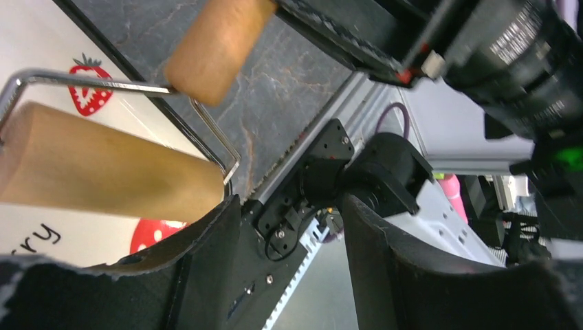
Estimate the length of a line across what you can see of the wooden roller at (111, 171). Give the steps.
Real span: about 3.8 cm
Opposite edges: (107, 213), (116, 131)
Apparent span = sqrt((116 - 107)^2 + (213 - 131)^2) = 82 px
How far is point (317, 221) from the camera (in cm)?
41.8
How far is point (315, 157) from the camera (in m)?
0.40
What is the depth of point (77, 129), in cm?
12.2
